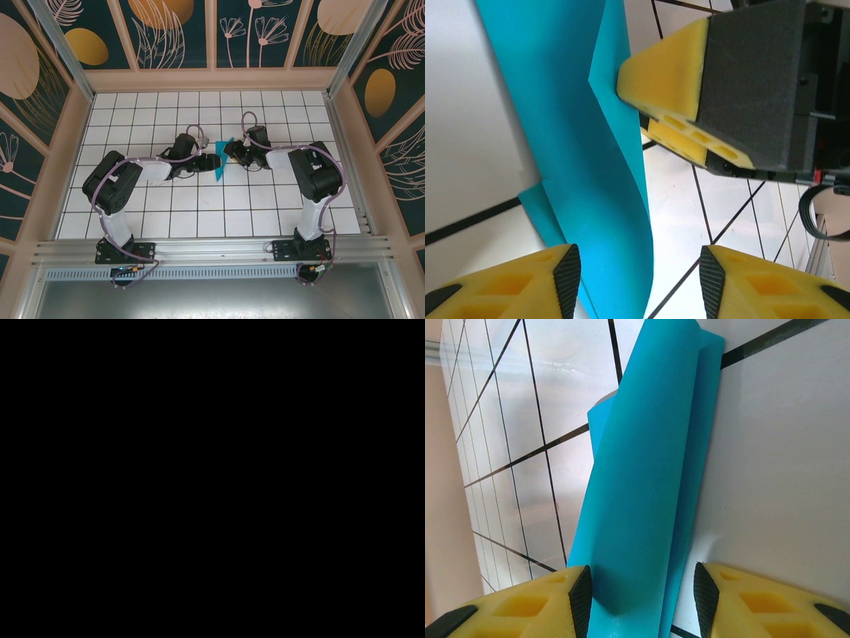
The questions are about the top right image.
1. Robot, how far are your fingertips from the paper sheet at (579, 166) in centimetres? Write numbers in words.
Five centimetres
